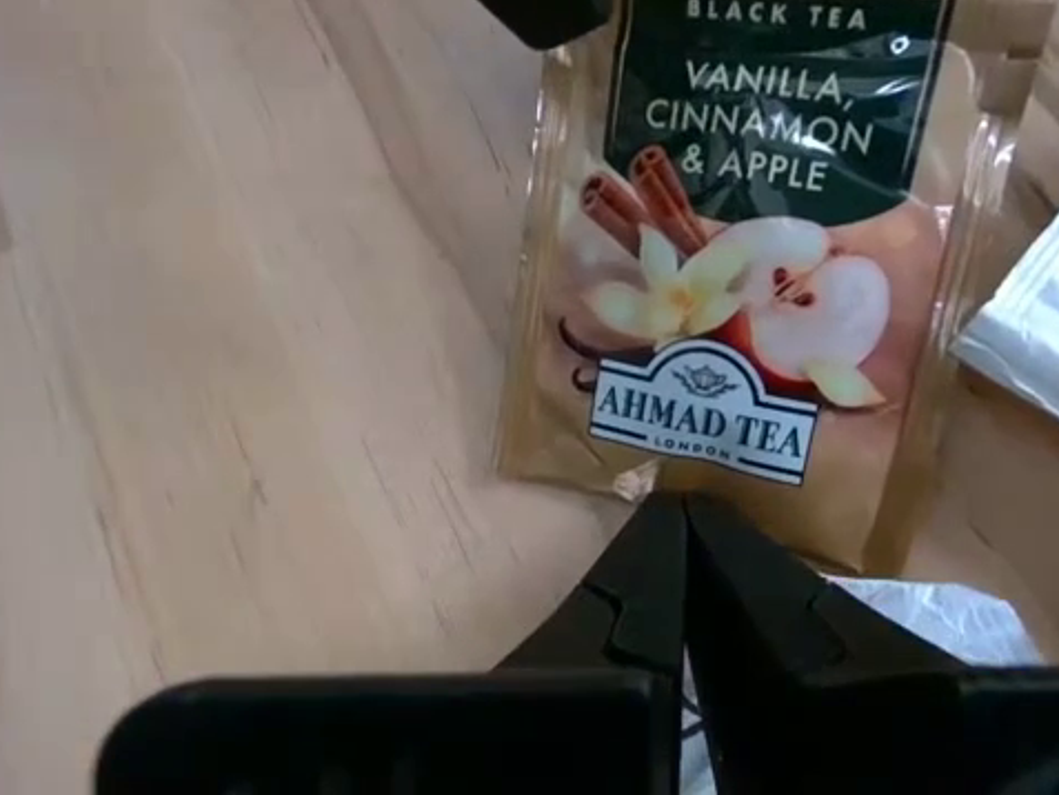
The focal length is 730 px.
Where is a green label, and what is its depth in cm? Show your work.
Position in the image: (773, 85)
Edges: (613, 100), (924, 113)
Span in the image = sqrt((924 - 613)**2 + (113 - 100)**2) = 311 px
Actual span ~ 4.0 cm
Depth = focal length * actual span / span in the image = 730 * 4.0 / 311 = 9.4 cm
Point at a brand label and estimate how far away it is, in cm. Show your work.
Position in the image: (689, 407)
Edges: (600, 376), (813, 428)
Span in the image = sqrt((813 - 600)**2 + (428 - 376)**2) = 219 px
Actual span ~ 3.1 cm
Depth = focal length * actual span / span in the image = 730 * 3.1 / 219 = 10.3 cm
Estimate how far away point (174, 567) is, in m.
0.13
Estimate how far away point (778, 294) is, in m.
0.10
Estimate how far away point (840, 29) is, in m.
0.09
